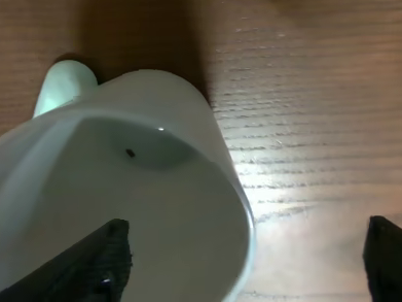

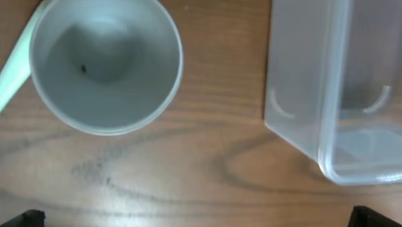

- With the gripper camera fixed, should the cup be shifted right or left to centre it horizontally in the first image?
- right
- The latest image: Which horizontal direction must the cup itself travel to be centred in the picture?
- right
